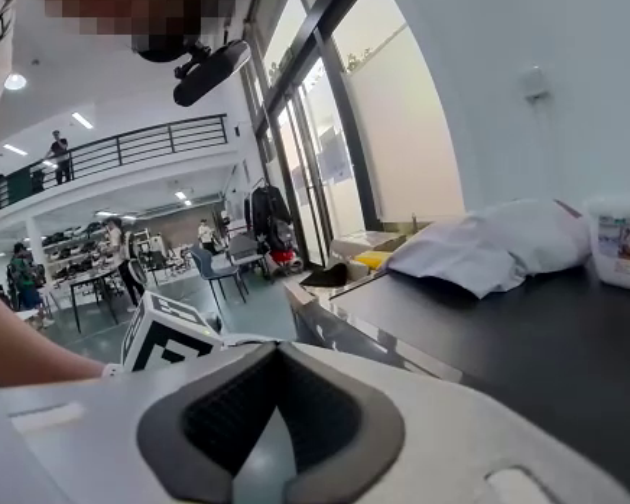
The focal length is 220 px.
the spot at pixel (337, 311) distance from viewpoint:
31 centimeters
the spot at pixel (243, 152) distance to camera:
361 centimeters
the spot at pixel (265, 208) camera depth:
289 centimeters
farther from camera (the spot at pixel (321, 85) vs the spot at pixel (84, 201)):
the spot at pixel (84, 201)
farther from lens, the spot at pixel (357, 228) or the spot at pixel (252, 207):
the spot at pixel (252, 207)
